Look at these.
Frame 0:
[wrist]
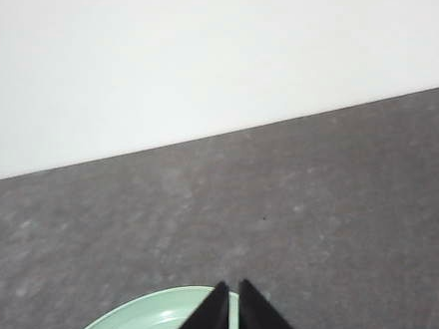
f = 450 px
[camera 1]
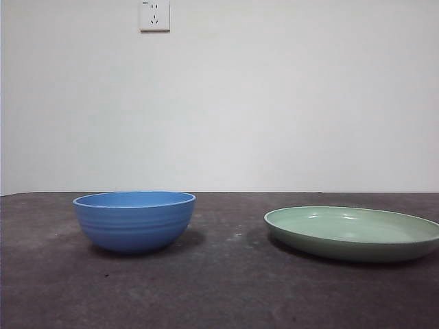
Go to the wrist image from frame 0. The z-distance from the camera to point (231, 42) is six hundred ninety-four millimetres.
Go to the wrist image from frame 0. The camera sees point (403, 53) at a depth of six hundred sixty-eight millimetres.
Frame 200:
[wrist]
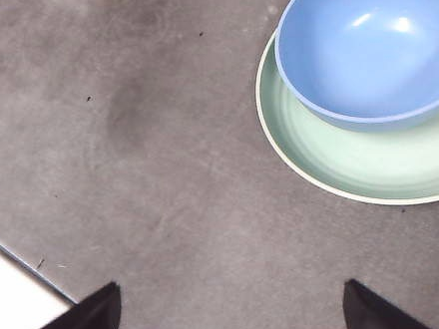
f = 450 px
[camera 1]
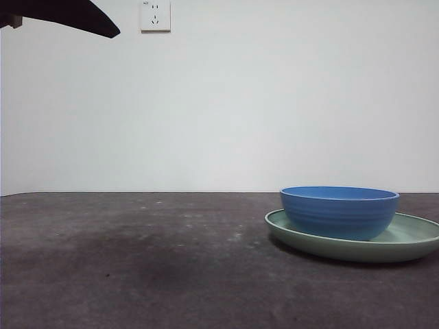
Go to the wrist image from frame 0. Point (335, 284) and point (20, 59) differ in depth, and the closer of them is point (335, 284).
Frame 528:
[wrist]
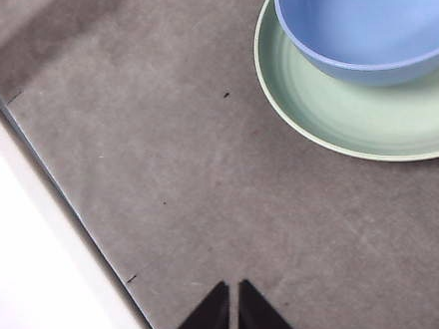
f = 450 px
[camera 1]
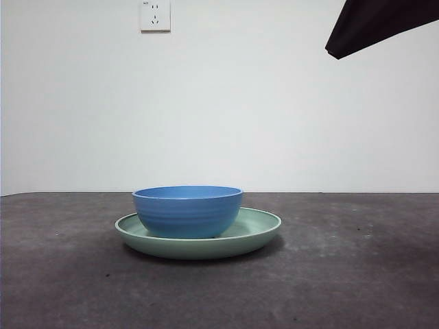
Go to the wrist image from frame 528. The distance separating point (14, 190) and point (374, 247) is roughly three hundred millimetres.
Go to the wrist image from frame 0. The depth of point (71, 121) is seven hundred ninety-three millimetres.
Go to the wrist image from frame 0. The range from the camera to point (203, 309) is one hundred two millimetres.
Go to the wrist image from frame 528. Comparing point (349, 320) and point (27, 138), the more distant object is point (27, 138).
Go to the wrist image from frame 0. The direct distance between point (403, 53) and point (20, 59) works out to five hundred ninety-nine millimetres.
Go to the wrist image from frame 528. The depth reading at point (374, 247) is two hundred eighty millimetres.
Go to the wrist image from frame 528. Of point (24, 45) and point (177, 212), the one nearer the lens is point (177, 212).
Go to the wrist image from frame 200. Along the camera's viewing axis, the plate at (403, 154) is three hundred seventeen millimetres out.
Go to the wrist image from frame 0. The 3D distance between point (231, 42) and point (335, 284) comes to four hundred thirty-four millimetres.
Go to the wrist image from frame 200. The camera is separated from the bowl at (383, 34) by three hundred sixty-two millimetres.
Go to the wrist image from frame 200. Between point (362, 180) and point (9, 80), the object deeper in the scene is point (9, 80).
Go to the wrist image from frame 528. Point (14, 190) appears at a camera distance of three hundred ninety-five millimetres.
